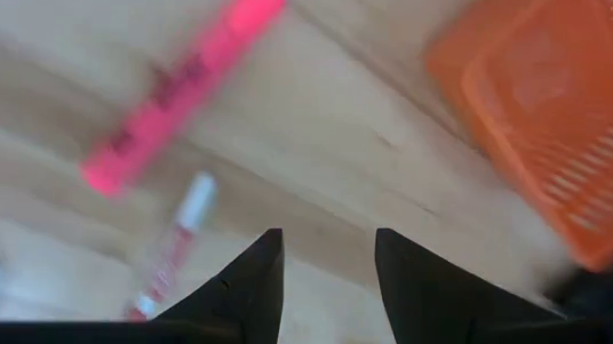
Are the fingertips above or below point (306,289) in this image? Above.
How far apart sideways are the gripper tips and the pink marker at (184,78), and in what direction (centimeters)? 5.7 centimeters to the left.
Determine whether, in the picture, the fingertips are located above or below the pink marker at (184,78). Below.
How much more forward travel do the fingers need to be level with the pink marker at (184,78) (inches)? 2.5 inches.
